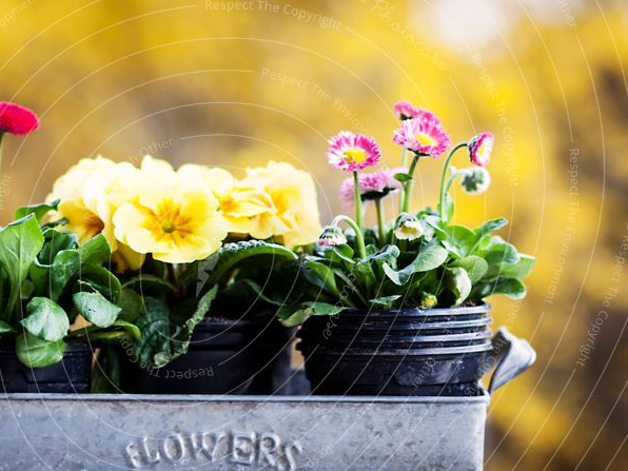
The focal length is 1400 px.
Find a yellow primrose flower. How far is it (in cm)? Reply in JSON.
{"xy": [171, 219], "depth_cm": 76.9}
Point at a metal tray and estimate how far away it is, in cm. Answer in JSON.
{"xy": [199, 439], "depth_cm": 74.7}
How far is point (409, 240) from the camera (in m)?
0.760
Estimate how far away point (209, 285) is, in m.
0.789
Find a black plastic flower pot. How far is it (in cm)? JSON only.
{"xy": [399, 352], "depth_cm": 74.1}
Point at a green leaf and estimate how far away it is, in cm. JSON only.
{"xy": [14, 253], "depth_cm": 72.5}
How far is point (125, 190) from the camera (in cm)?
77.6
